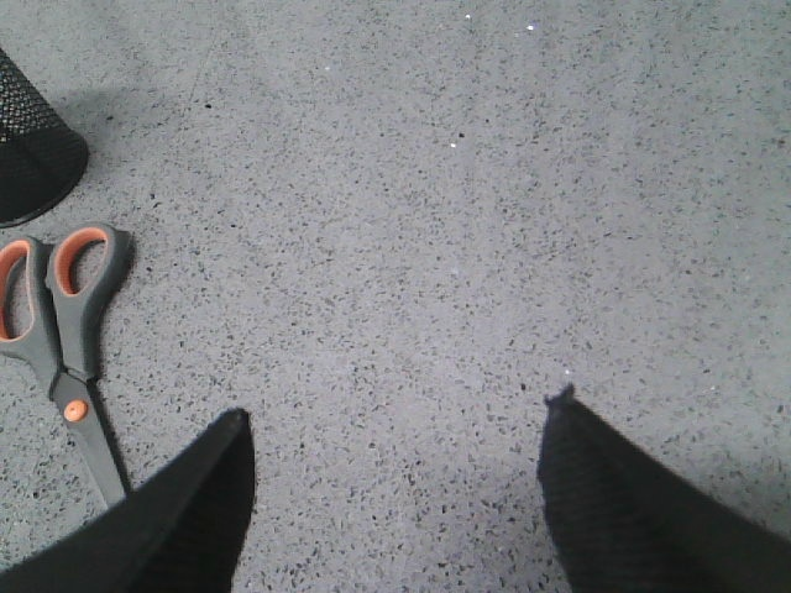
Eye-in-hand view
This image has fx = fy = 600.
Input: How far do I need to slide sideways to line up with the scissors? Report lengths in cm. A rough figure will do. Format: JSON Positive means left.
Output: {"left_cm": 17}
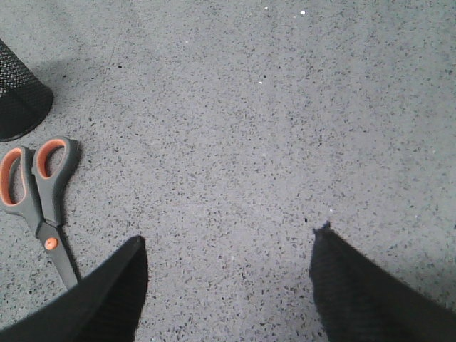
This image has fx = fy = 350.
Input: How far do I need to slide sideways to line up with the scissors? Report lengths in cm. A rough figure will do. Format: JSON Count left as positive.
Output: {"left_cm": 16}
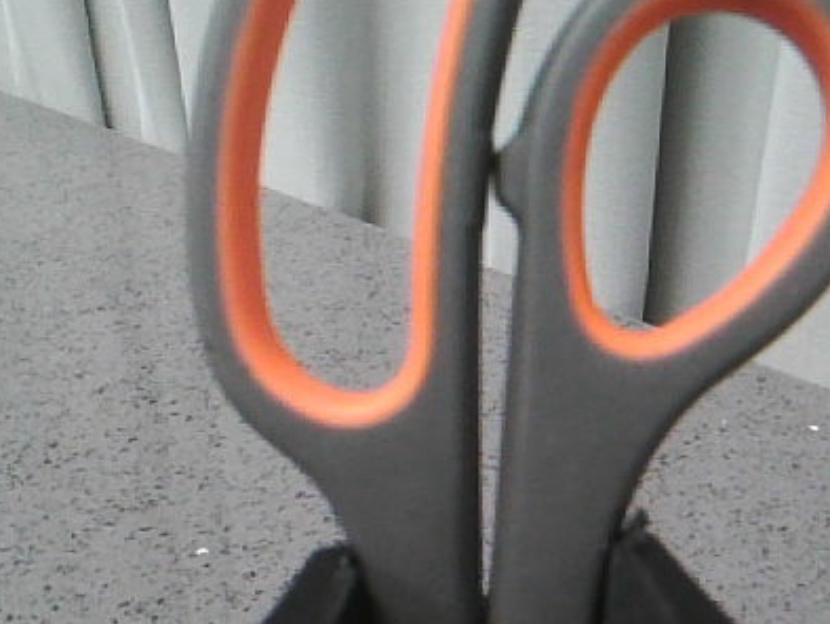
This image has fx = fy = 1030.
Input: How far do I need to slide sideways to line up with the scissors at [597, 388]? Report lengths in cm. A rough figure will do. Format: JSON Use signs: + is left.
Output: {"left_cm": -1}
